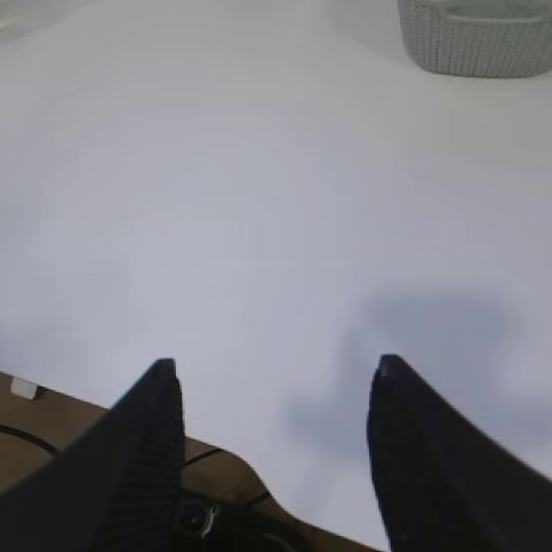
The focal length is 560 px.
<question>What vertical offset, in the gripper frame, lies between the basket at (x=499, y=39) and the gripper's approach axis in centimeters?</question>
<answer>4.3 up</answer>
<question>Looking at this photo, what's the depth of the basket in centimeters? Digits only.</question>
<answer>42.2</answer>
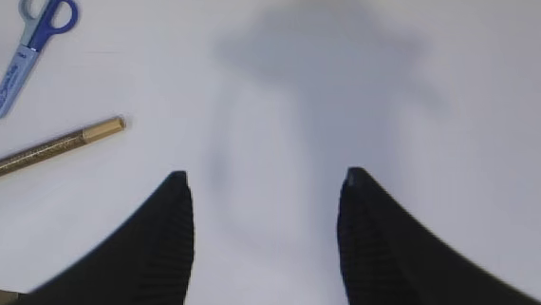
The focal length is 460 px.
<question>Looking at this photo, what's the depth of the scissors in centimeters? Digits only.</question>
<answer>42.0</answer>
